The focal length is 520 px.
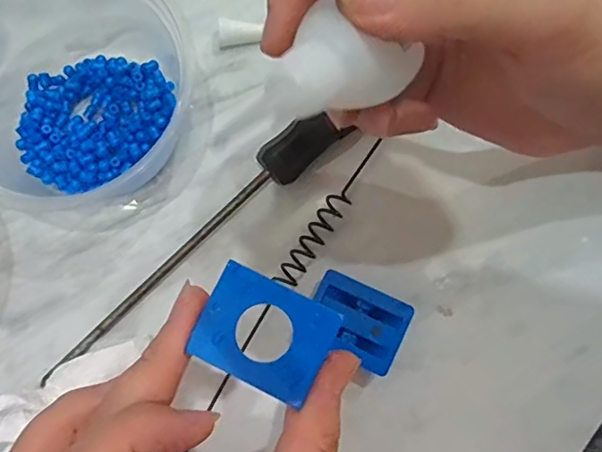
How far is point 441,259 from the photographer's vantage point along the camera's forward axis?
0.26 meters

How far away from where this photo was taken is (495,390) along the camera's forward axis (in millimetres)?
247

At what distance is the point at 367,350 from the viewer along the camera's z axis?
0.24 metres

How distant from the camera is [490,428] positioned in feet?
0.80

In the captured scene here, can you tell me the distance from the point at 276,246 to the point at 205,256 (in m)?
0.04

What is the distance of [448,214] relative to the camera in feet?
0.88

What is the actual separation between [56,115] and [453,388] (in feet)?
0.79

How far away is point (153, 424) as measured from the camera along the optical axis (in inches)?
5.64

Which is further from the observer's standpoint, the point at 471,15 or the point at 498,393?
the point at 498,393

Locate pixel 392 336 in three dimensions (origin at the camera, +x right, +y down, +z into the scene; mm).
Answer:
(42, 51, 238)

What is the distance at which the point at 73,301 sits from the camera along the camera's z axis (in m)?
0.26

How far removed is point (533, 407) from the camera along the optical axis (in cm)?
24.6

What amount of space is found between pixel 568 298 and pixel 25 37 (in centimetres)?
31.9

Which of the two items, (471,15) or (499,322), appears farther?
(499,322)

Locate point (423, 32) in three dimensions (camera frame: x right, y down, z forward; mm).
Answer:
(33, -53, 144)

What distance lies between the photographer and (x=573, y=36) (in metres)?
0.14

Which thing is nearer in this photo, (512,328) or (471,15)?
(471,15)

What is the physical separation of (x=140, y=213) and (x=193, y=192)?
2.9 cm

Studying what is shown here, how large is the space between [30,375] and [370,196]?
0.19 m

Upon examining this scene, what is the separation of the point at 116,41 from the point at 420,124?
0.19 metres

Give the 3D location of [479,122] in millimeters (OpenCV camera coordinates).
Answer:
(72, -42, 212)
